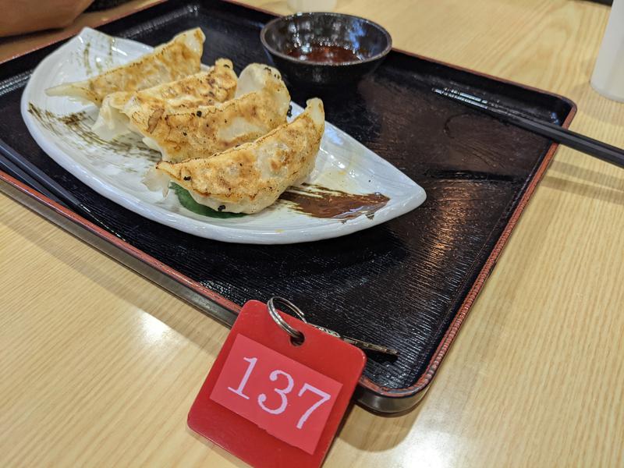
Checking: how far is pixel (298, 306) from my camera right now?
roughly 15.3 inches
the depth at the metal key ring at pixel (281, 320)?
roughly 13.4 inches
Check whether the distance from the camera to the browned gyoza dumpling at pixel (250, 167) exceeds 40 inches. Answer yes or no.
no
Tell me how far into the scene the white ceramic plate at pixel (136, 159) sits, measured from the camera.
roughly 18.3 inches
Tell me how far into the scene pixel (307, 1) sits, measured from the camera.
roughly 27.6 inches
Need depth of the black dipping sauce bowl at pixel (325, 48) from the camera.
roughly 21.5 inches
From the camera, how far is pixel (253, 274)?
roughly 15.9 inches
